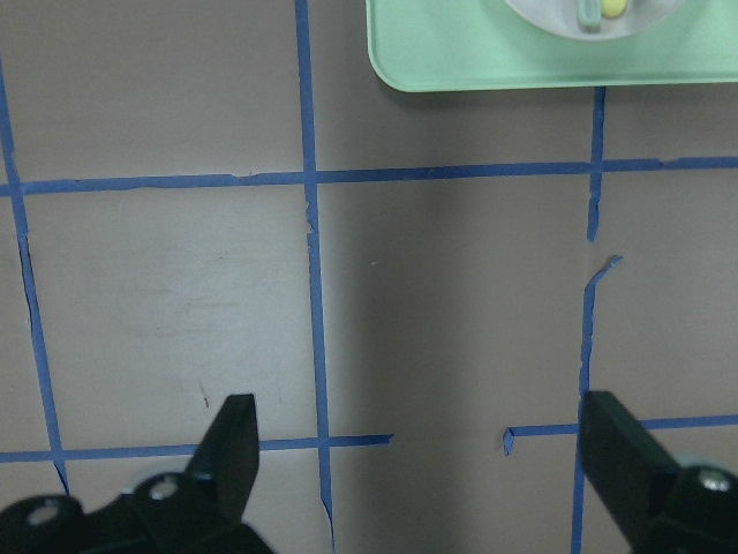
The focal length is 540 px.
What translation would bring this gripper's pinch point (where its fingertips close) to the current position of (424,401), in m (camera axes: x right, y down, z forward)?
(0.030, 0.074, 0.324)

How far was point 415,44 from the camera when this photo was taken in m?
0.418

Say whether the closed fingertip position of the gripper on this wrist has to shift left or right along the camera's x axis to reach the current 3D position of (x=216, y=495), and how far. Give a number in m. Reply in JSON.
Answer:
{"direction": "left", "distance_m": 0.045}

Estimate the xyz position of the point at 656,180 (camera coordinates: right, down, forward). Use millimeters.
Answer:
(232, -79, 450)

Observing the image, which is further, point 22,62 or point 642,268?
point 642,268

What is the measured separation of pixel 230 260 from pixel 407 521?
0.293 meters

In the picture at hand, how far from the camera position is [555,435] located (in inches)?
19.52

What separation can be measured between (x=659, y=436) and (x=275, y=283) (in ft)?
1.246

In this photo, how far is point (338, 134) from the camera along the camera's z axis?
1.417 feet

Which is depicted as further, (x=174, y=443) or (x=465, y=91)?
(x=174, y=443)

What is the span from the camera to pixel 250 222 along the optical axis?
1.453 feet

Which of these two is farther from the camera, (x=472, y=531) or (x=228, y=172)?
(x=472, y=531)

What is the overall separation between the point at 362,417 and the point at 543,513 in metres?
0.200

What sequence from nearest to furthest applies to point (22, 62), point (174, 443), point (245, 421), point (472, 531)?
1. point (245, 421)
2. point (22, 62)
3. point (174, 443)
4. point (472, 531)

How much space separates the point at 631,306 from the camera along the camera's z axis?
1.551 feet

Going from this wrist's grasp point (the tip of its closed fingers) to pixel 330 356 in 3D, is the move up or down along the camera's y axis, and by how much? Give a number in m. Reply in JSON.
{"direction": "down", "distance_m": 0.032}

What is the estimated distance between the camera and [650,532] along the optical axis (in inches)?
3.11

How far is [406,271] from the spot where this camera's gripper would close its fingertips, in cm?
30.1

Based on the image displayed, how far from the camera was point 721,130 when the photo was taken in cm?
44.3

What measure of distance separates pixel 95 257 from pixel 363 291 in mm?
223

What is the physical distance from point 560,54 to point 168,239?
1.138 ft

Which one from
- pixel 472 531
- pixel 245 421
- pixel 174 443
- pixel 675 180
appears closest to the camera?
pixel 245 421

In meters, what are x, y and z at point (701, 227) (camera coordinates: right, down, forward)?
(0.276, -0.040, 0.460)

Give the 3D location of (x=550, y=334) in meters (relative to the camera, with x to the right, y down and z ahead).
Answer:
(0.151, 0.052, 0.475)

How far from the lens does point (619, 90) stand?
43.3cm

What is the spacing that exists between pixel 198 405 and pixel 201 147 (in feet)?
0.727

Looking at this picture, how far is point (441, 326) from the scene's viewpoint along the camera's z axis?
0.469 meters
